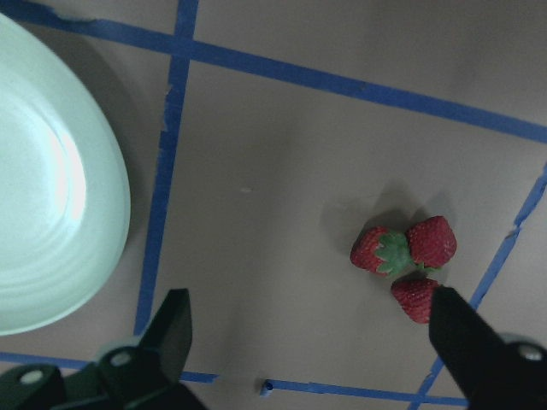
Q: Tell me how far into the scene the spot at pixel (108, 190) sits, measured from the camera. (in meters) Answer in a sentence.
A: The camera sees the spot at pixel (108, 190) at a depth of 0.22 meters.
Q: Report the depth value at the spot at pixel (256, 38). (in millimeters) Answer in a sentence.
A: Looking through the camera, the spot at pixel (256, 38) is about 209 millimeters away.
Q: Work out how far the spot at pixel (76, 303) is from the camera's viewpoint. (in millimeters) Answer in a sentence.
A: The z-distance from the camera to the spot at pixel (76, 303) is 236 millimeters.
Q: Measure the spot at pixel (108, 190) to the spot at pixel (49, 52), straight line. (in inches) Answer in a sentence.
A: The estimated distance from the spot at pixel (49, 52) to the spot at pixel (108, 190) is 3 inches.
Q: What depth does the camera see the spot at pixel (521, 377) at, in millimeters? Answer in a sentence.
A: The camera is separated from the spot at pixel (521, 377) by 88 millimeters.
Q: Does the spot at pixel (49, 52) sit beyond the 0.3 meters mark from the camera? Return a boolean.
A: false
